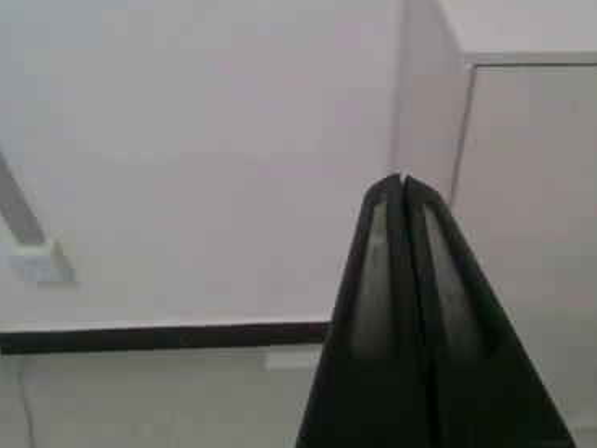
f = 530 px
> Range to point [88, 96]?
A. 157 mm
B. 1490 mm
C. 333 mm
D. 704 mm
D
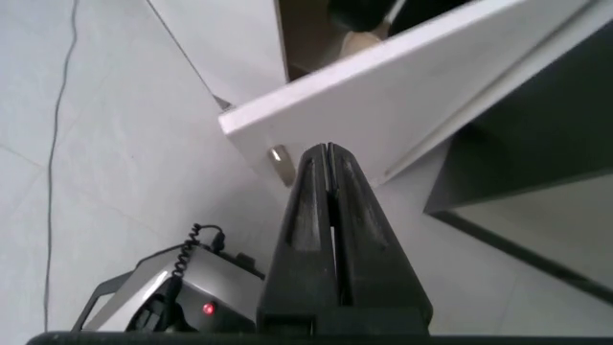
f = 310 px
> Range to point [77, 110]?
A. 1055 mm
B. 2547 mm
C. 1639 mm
A
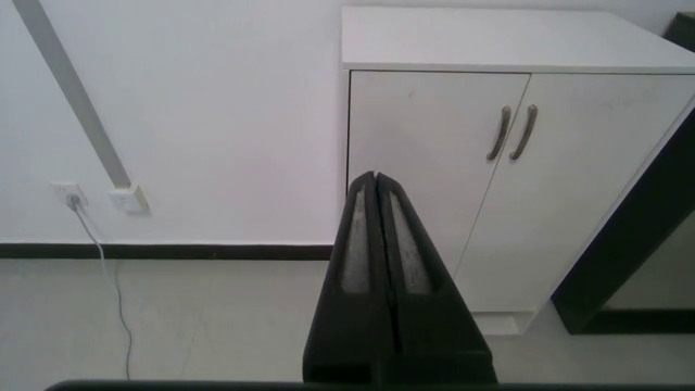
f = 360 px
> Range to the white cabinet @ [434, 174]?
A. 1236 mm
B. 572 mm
B
